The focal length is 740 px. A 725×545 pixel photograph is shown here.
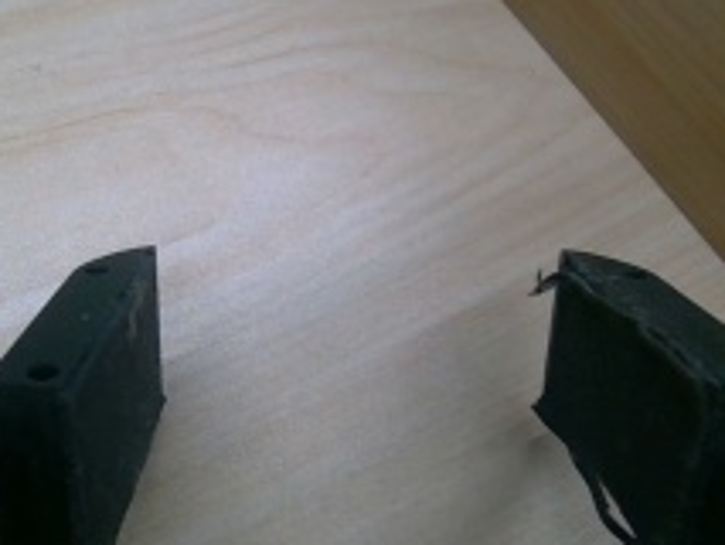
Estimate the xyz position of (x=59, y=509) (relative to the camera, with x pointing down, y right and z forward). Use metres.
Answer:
(0.021, -0.027, 0.064)

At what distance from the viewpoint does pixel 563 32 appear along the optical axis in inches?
5.73

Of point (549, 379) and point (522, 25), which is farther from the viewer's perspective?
point (522, 25)

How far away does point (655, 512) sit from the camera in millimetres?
75

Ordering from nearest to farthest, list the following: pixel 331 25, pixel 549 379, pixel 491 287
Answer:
pixel 549 379
pixel 491 287
pixel 331 25

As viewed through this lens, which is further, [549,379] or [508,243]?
[508,243]

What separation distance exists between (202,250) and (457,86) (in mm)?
60

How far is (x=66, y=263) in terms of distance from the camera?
0.11m

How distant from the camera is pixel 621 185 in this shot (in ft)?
0.45

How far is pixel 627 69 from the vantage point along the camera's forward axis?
13.6 centimetres

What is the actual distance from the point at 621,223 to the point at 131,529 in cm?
9.5

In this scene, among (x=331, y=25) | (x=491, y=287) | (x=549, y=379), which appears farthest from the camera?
(x=331, y=25)

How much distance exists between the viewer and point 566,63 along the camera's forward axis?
14.8 centimetres

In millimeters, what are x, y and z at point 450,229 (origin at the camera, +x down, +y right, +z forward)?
(-7, 15, 127)

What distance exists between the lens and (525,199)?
0.13 m

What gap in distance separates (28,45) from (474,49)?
0.283 ft

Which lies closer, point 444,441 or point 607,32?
point 444,441

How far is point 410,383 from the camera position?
0.11 metres

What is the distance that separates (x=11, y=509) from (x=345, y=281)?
6.5 centimetres

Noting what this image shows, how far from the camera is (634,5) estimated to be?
0.13 meters

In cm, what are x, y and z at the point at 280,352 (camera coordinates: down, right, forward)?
(1.2, -1.3, 11.1)

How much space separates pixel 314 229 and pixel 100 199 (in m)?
0.04

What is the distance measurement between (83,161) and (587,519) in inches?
3.81
